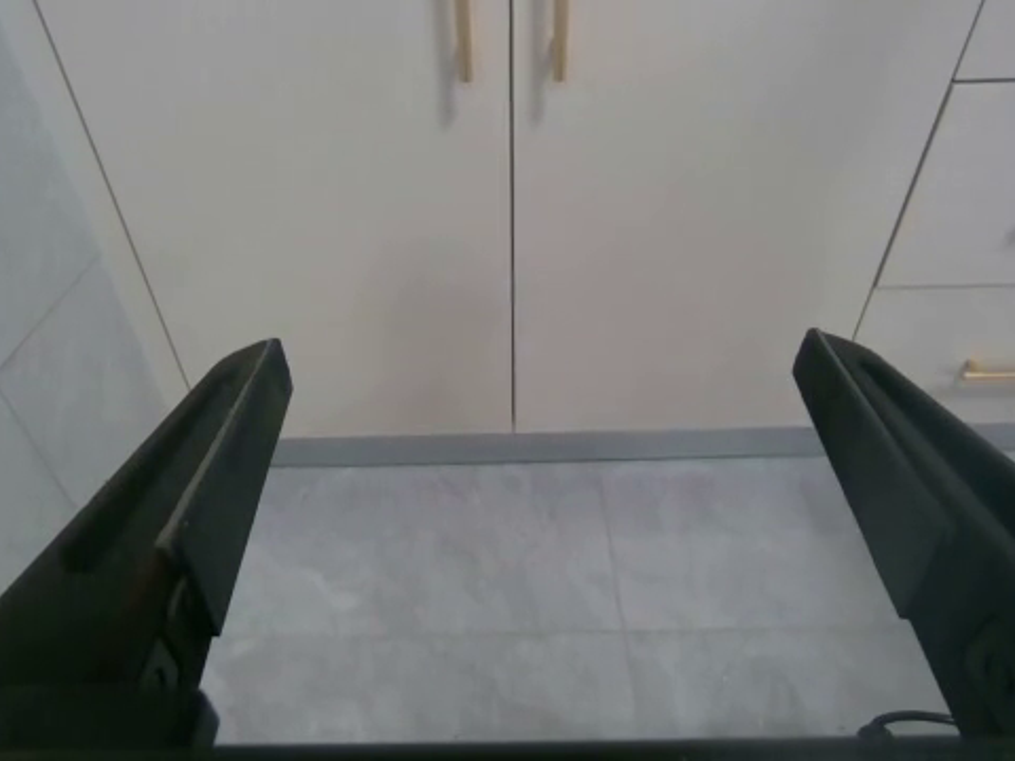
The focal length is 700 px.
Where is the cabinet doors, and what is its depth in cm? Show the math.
Pixel: (667, 214)
Opposite edges: (514, 215), (893, 215)
Apparent size = 893 - 514 = 379 px
True size ≈ 39.8 cm
Distance from the camera = focal length * true size / apparent size = 700 * 39.8 / 379 = 73.5 cm
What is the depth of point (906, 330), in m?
0.82
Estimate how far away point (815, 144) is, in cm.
67.0
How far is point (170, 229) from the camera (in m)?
0.72
